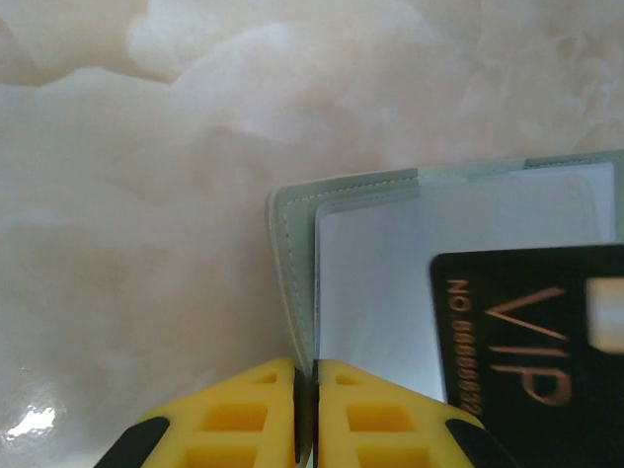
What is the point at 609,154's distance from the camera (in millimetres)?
151

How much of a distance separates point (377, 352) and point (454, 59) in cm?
9.1

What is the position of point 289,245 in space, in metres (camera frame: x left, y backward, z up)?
(0.006, -0.104, -0.003)

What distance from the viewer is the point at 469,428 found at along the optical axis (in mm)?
61

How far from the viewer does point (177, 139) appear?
91 millimetres

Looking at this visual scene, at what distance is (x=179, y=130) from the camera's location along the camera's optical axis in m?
0.09

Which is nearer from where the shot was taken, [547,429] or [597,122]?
[547,429]

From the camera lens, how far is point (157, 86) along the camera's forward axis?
0.09 metres

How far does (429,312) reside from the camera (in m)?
0.12

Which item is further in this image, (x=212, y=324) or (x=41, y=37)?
(x=212, y=324)

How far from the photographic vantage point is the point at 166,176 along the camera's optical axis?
3.59 inches

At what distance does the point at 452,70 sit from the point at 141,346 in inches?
4.61

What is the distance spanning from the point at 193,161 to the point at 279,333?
0.05m

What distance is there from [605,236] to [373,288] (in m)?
0.11

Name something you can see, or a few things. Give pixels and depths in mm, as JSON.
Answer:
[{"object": "holder", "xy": [294, 255], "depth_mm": 104}]

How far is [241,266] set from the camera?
0.10 meters

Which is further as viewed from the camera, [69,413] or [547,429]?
[69,413]

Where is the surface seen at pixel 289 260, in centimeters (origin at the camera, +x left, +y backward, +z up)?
(0.6, -10.4, -0.7)
